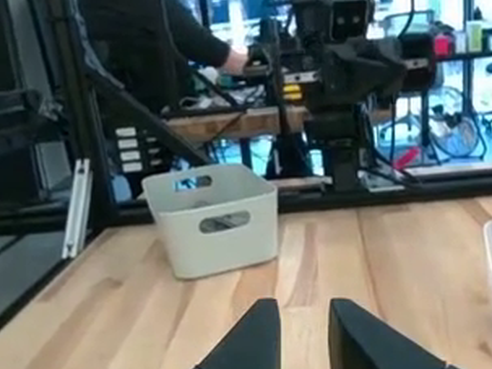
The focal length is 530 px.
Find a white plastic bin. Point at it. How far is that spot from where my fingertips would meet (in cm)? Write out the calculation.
Where the fingertips would meet: pixel (315, 330), depth ≈ 10.9 cm
White plastic bin: pixel (210, 241), depth ≈ 57.8 cm
Forward = object depth − fingertip depth = 57.8 − 10.9 = 46.9 cm
Right of the fingertips ≈ -6.9 cm
Down from the fingertips ≈ -1.7 cm
Straight-line distance = √(forward² + right² + down²) = √(46.9² + (-6.9)² + (-1.7)²) = 47.4 cm
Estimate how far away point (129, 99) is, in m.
0.76
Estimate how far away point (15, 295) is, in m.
0.61
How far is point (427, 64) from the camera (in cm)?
59.4
